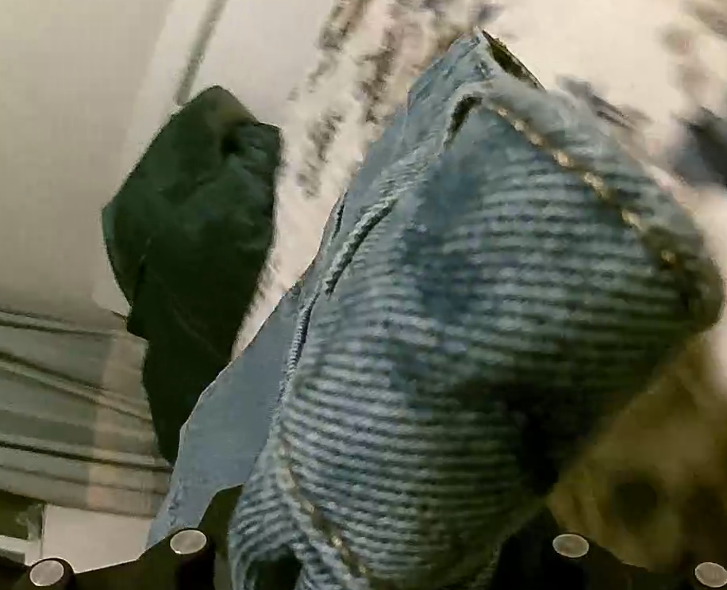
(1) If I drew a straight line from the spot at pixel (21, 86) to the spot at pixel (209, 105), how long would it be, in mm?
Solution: 693 mm
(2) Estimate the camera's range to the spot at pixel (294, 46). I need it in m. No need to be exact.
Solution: 1.20 m
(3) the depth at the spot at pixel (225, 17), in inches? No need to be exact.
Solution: 45 in
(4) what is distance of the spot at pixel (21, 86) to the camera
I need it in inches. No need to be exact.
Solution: 46 in
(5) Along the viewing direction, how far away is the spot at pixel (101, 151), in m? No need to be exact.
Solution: 1.37 m
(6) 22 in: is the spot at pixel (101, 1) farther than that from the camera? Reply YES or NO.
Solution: YES
